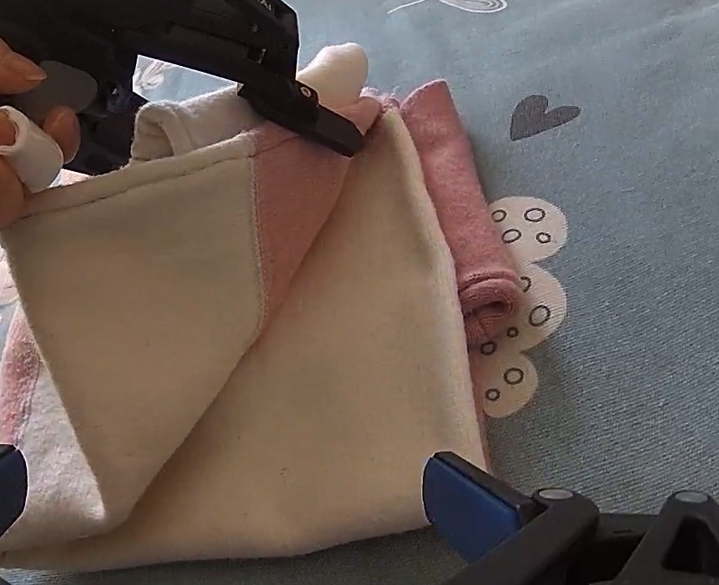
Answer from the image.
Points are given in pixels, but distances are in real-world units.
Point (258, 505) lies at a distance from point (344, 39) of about 0.38 m.
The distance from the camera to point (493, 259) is 0.25 m.
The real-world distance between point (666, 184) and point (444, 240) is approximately 0.11 m.
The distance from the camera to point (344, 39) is 0.47 m.
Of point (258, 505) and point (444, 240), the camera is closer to point (258, 505).
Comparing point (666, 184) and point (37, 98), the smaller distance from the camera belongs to point (37, 98).
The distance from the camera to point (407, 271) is 0.24 m.
